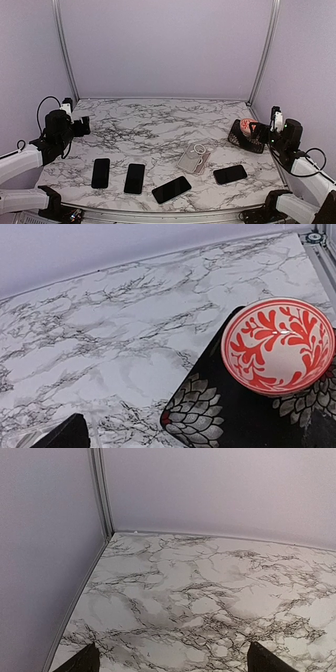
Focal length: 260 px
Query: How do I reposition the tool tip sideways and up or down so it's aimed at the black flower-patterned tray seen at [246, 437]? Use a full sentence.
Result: The lateral and vertical move bringing the gripper in line with the black flower-patterned tray seen at [246, 437] is 5.2 cm to the right and 13.8 cm down.
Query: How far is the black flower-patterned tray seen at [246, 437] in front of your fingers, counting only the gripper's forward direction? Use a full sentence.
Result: Counting only the direction the gripper points, the black flower-patterned tray seen at [246, 437] is ahead of the jaw tips by 8.6 cm.
